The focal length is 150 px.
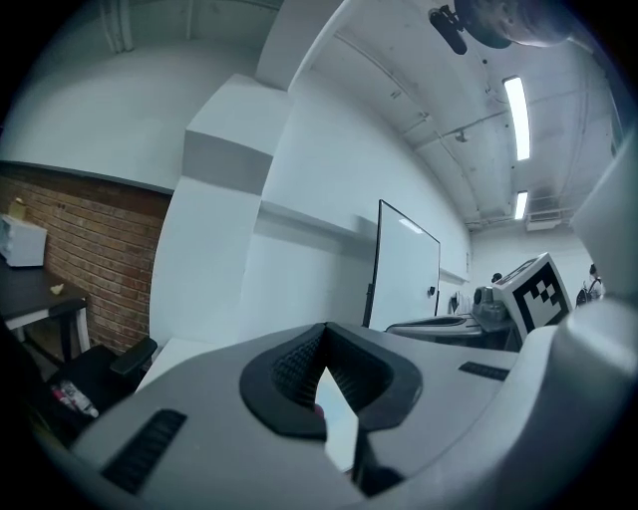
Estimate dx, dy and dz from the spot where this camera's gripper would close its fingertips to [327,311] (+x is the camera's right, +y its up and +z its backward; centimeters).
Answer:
(4.1, -38.6, -93.5)

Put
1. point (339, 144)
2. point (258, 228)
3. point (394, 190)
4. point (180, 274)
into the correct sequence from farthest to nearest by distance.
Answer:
point (394, 190) → point (339, 144) → point (258, 228) → point (180, 274)

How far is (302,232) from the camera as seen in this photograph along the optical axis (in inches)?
38.94

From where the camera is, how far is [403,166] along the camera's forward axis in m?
1.499

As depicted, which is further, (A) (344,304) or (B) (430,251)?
(B) (430,251)

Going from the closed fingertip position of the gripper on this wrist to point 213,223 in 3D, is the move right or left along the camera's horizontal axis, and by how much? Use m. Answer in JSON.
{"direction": "left", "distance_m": 0.483}

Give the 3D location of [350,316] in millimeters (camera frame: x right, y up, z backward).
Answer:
(240, -531, -1149)

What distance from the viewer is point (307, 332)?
0.096 meters

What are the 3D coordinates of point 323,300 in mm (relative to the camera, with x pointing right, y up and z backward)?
(20, -352, -1036)

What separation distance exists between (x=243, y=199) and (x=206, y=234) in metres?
0.234

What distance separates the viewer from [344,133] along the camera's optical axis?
1061 millimetres

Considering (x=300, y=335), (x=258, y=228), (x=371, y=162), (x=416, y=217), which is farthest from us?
(x=416, y=217)

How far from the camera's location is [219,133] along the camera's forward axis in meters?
0.459

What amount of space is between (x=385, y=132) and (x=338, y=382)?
2.105 m

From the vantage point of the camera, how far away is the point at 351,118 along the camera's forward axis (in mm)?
1137

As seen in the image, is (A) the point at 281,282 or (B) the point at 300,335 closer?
(B) the point at 300,335

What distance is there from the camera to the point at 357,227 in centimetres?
102.8

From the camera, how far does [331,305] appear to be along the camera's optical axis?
3.497 ft

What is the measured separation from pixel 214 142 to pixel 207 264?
1.707 feet

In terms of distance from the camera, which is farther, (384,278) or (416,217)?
(416,217)

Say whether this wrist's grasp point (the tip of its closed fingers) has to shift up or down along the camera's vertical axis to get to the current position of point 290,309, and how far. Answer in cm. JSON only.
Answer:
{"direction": "down", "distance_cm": 32.1}

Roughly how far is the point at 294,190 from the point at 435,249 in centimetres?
157.2

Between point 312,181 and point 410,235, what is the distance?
889 mm

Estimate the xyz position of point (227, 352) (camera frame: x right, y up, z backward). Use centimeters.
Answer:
(-4.9, -5.4, -6.3)

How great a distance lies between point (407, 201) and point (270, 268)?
1.500 metres

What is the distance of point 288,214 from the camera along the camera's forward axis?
881 millimetres

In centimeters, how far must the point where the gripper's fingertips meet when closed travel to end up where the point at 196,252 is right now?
69.2
